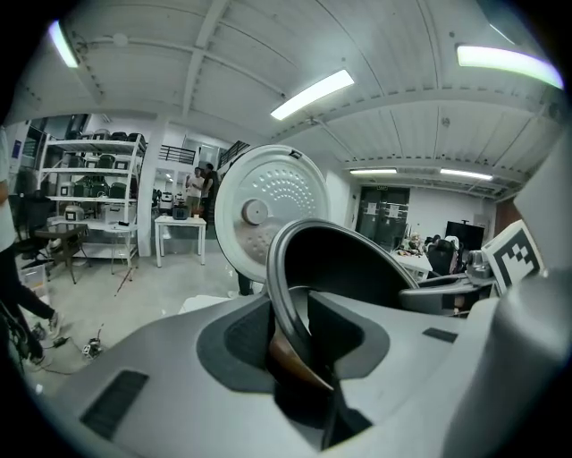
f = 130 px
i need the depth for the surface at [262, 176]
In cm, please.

~21.9 cm

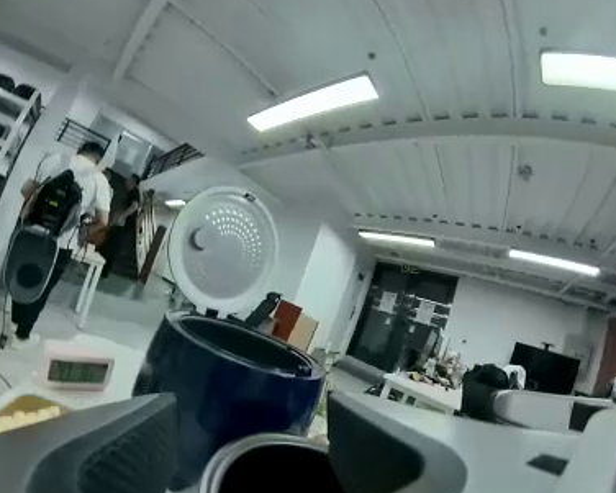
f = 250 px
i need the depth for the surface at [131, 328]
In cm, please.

~243.1 cm

